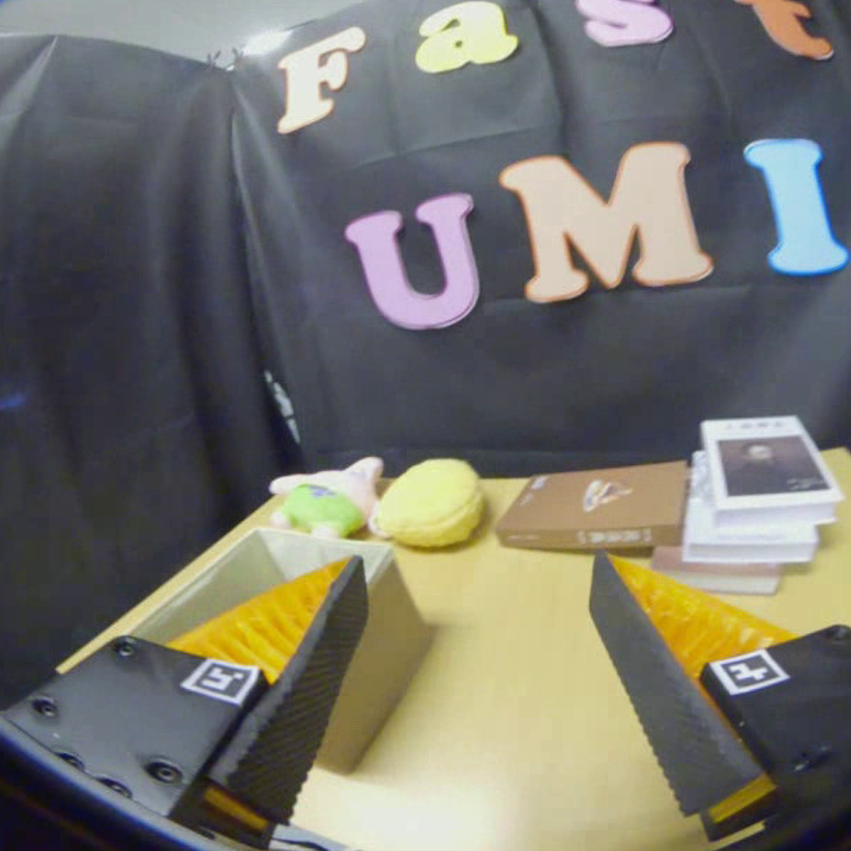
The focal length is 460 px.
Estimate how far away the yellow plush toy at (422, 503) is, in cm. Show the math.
Actual span: about 16.0 cm
Opposite edges: (379, 503), (484, 503)
Span in the image = 484 - 379 = 105 px
Distance = focal length * actual span / span in the image = 460 * 16.0 / 105 = 70.1 cm
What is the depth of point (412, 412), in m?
1.106
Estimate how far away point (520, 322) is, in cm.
93.6
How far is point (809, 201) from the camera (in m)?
0.633
